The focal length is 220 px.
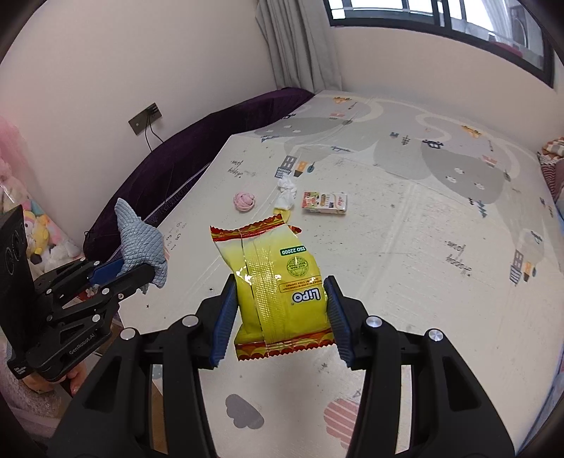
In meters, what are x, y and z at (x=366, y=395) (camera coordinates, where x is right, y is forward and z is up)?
(0.025, 0.046, -0.050)

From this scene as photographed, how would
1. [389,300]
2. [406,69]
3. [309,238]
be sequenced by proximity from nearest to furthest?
[389,300] → [309,238] → [406,69]

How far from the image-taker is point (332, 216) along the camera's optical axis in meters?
0.60

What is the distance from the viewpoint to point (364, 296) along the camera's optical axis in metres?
0.45

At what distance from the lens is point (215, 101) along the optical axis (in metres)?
1.08

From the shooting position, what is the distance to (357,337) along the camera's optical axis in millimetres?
71

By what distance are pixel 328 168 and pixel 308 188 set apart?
0.374 ft

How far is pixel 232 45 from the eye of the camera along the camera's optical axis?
3.170 feet

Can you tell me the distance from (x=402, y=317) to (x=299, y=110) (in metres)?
1.18

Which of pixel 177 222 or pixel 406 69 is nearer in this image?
pixel 177 222

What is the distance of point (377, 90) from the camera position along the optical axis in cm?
110.8

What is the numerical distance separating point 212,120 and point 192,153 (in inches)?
8.67

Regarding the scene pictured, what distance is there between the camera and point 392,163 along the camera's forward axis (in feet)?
2.25

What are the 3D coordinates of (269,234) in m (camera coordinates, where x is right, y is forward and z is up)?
(-0.007, 0.121, -0.004)

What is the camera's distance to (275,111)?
42.40 inches

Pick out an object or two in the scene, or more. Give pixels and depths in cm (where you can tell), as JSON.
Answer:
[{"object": "small drink carton", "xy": [325, 202], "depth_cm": 59.2}, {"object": "pink sock ball", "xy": [245, 201], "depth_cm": 67.4}, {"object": "purple cushion", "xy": [211, 141], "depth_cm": 90.9}, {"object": "yellow scrap", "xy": [282, 212]}, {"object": "yellow snack wrapper", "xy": [279, 281], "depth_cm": 10.8}, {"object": "mat", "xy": [406, 264], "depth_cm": 46.5}]

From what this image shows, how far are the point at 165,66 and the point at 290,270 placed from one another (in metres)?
1.23

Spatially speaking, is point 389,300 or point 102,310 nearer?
point 102,310
